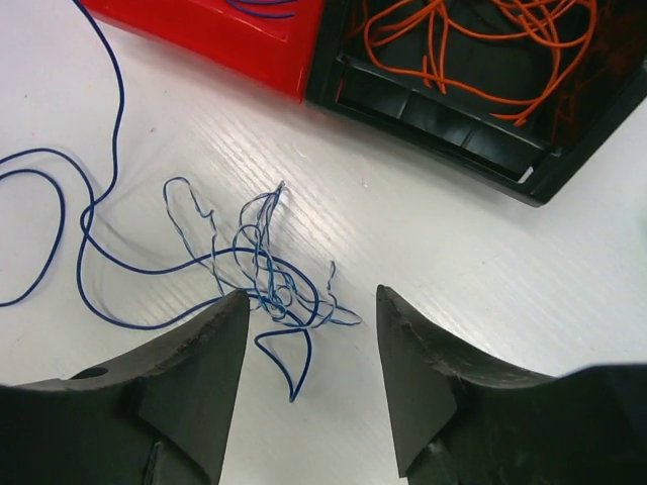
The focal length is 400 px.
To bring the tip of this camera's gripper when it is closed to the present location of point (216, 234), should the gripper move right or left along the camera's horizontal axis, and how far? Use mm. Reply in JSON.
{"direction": "left", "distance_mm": 52}

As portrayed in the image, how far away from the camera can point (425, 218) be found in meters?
0.20

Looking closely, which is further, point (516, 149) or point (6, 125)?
point (6, 125)

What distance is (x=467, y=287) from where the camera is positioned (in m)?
0.20

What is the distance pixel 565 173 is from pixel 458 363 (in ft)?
0.39

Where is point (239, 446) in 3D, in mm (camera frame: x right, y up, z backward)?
(-43, -100, -198)

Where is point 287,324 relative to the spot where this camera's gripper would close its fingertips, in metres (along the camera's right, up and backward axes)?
(-0.014, -0.021, -0.053)

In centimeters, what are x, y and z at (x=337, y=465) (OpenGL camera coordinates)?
(0.6, -10.8, -19.4)

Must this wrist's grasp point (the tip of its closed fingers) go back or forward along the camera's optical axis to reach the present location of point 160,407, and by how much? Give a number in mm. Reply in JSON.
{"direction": "back", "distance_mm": 81}

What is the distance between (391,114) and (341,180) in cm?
4.6

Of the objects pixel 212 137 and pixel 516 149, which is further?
pixel 212 137

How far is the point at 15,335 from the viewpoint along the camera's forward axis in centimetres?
20.9

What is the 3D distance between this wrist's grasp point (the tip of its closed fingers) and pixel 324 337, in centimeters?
5.9

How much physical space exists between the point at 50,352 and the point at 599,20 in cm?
31.1

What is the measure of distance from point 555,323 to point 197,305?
180 mm

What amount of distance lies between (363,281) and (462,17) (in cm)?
14.8

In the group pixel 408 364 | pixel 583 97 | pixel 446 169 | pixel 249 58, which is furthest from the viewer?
pixel 446 169

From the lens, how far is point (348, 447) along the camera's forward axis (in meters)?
0.20

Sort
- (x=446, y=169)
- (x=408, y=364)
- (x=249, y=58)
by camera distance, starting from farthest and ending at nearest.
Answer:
(x=446, y=169), (x=249, y=58), (x=408, y=364)

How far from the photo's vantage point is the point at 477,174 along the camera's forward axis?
0.586ft

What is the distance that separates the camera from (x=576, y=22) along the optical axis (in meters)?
0.20

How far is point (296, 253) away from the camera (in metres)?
0.21

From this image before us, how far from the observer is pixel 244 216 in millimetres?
209

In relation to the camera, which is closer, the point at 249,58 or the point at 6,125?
the point at 249,58

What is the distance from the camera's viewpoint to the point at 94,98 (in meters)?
0.22

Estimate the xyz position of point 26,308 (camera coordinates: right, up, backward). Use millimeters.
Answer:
(-159, -34, -210)

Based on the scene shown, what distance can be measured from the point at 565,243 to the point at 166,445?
0.20m
